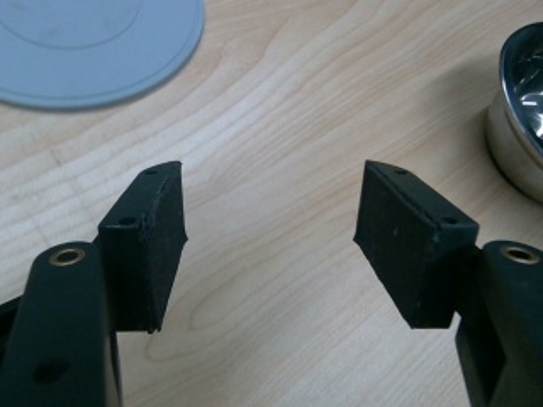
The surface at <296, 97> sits 8.9 inches from the camera.
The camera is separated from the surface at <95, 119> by 7.4 inches.
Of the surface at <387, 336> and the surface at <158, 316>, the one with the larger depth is the surface at <387, 336>.
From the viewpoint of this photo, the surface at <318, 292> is 7.1 inches away.
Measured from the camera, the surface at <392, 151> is 8.9 inches away.
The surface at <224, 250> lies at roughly 7.0 inches from the camera.
